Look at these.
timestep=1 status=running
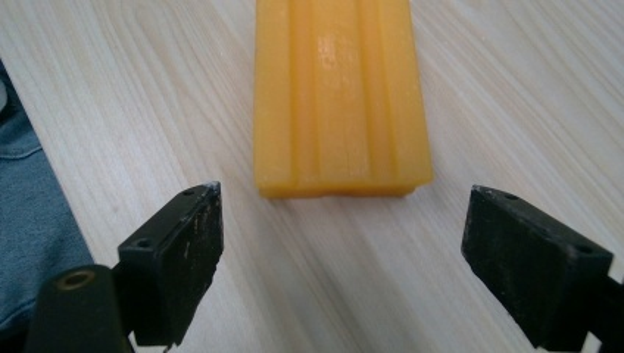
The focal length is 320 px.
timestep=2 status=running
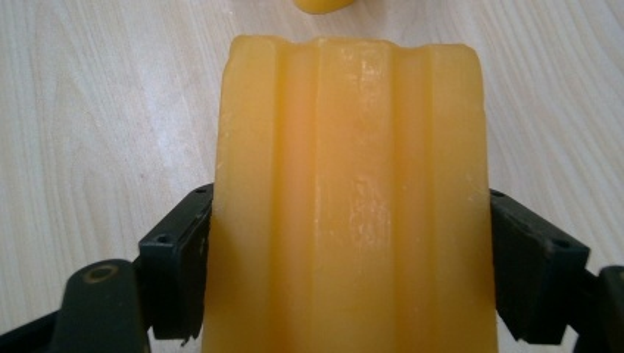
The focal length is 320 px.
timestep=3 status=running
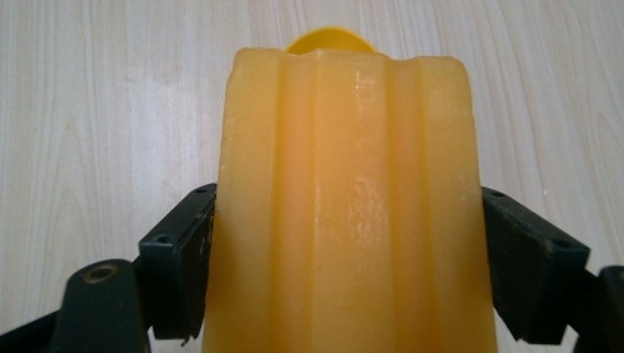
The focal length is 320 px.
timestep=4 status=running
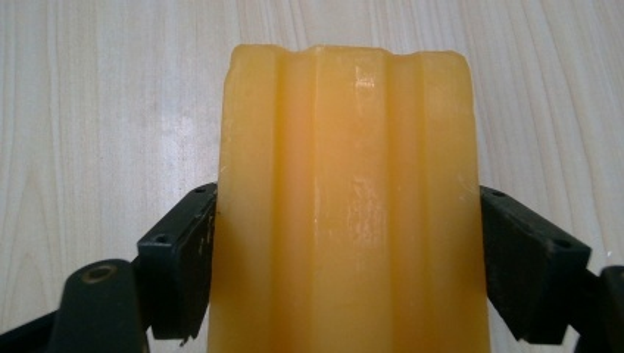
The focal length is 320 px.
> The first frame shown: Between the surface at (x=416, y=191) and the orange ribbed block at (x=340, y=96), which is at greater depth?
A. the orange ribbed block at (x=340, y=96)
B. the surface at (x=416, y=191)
B
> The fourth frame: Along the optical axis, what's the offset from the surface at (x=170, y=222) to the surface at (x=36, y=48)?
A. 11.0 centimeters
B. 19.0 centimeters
A
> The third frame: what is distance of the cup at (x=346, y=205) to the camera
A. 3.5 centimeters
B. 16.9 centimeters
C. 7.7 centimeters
C
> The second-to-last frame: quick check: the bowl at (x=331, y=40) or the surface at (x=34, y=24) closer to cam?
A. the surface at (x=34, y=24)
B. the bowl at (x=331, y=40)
B
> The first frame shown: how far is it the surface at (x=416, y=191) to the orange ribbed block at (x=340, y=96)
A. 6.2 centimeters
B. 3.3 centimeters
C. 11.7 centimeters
A
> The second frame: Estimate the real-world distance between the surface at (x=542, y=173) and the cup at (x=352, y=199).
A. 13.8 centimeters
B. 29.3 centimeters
A
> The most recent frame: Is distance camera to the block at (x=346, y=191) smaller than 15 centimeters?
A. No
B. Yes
B
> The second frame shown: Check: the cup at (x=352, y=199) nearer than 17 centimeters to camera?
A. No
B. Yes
B
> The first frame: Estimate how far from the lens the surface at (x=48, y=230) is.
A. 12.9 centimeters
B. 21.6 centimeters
B
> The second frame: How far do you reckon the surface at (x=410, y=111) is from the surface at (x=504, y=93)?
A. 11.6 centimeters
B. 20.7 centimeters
A
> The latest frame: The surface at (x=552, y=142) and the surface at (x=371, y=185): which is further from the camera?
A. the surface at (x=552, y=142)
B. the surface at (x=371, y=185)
A
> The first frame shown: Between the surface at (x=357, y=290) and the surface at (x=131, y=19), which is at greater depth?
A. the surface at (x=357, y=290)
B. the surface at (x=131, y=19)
B
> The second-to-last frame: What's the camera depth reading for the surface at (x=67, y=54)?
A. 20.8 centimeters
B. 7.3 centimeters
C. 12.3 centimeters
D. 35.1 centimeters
A
